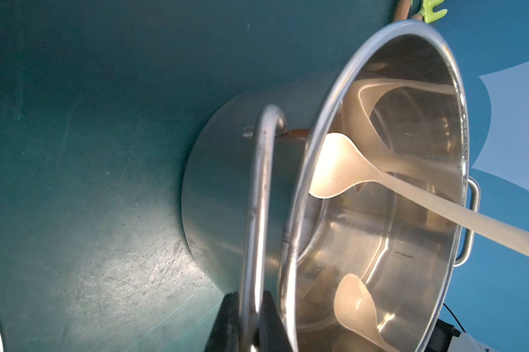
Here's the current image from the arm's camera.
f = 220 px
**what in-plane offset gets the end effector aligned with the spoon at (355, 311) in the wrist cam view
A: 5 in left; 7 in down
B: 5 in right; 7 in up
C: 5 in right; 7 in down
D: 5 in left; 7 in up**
C

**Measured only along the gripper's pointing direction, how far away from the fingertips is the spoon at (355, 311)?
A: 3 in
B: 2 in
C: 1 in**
A

